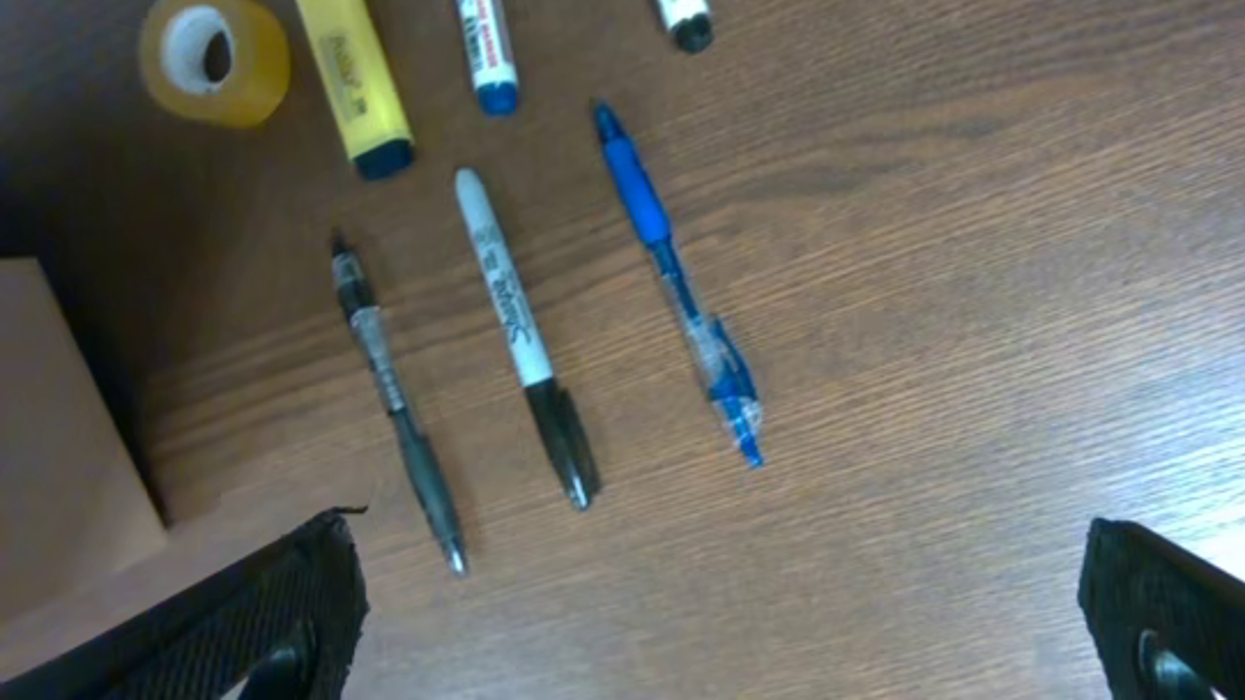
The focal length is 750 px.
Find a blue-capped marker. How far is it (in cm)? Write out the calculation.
Location: (714, 351)
Edge pixels: (605, 104), (763, 462)
Apparent span = √((763 − 605)² + (462 − 104)²) = 391 px
Physical span ≈ 14.4 cm
Distance = focal length × physical span ÷ apparent span = 750 × 14.4 ÷ 391 = 27.6 cm
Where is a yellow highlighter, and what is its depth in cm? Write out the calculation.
Location: (350, 58)
Edge pixels: (308, 41), (369, 20)
Apparent span = √((369 − 308)² + (41 − 20)²) = 65 px
Physical span ≈ 2.5 cm
Distance = focal length × physical span ÷ apparent span = 750 × 2.5 ÷ 65 = 28.8 cm
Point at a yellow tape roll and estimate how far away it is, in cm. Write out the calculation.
Location: (212, 44)
Edge pixels: (140, 39), (287, 66)
Apparent span = √((287 − 140)² + (66 − 39)²) = 149 px
Physical span ≈ 5.9 cm
Distance = focal length × physical span ÷ apparent span = 750 × 5.9 ÷ 149 = 29.7 cm
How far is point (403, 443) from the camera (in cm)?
29.6
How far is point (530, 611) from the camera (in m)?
0.293
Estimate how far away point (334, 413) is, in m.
0.308
